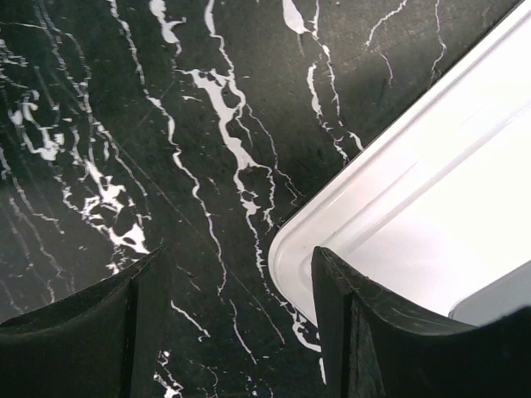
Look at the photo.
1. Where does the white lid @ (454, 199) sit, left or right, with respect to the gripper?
right
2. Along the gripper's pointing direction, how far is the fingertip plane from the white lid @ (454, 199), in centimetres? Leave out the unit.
4
